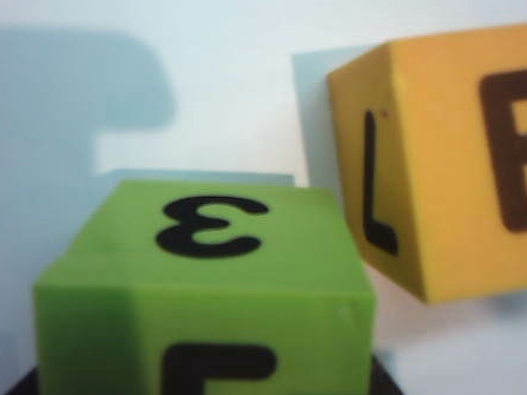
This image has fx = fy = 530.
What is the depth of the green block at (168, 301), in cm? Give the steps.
Physical span ≈ 4.9 cm
Edge pixels: (35, 301), (373, 301)
Span in pixels = 373 − 35 = 338 px
Depth = focal length × physical span / span in pixels = 530 × 4.9 / 338 = 7.7 cm
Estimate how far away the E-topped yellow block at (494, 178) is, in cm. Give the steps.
Physical span ≈ 5.1 cm
Edge pixels: (475, 31), (509, 290)
Span in pixels = √((509 − 475)² + (290 − 31)²) = 261 px
Depth = focal length × physical span / span in pixels = 530 × 5.1 / 261 = 10.4 cm
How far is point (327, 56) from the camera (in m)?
0.152
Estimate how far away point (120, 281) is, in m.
0.078
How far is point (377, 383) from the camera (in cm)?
8.3
